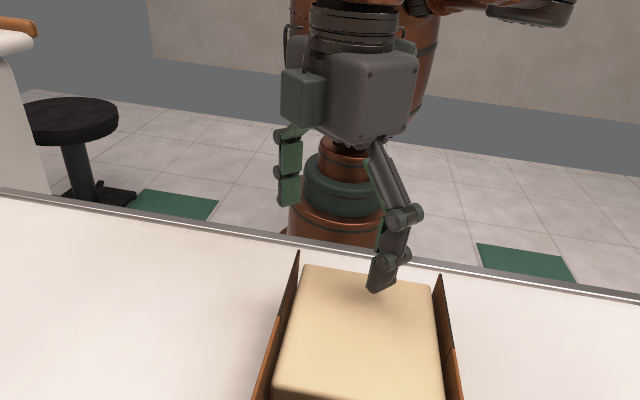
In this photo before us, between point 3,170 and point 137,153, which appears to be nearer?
point 3,170

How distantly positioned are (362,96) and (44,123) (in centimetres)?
176.5

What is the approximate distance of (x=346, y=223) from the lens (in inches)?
48.89

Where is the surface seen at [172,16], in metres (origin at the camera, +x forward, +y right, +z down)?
(4.254, -1.615, -2.009)

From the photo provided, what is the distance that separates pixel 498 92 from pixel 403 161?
2.110m

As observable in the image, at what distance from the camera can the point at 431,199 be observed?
235.3cm

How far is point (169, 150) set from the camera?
257.1 cm

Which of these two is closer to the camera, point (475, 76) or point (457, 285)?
point (457, 285)

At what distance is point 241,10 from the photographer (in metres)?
4.119

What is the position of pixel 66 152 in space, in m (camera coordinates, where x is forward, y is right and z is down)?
(1.739, -1.134, -0.213)

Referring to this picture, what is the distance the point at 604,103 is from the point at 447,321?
485.3 centimetres

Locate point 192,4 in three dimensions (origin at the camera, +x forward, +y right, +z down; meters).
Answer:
(4.160, -1.365, -2.093)

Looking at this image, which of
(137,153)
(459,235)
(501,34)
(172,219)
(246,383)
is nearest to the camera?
(246,383)

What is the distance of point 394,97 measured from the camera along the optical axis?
273 millimetres

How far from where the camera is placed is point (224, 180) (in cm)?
231.0

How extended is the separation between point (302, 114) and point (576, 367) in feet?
1.238

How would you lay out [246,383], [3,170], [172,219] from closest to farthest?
[246,383] → [172,219] → [3,170]

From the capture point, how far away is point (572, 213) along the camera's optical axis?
237.2 cm

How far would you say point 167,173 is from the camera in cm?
231.6

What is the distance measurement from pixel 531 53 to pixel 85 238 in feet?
14.703

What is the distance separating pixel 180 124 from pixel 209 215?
1.256 m

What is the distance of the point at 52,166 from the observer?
2.259m

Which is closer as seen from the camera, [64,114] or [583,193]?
[64,114]
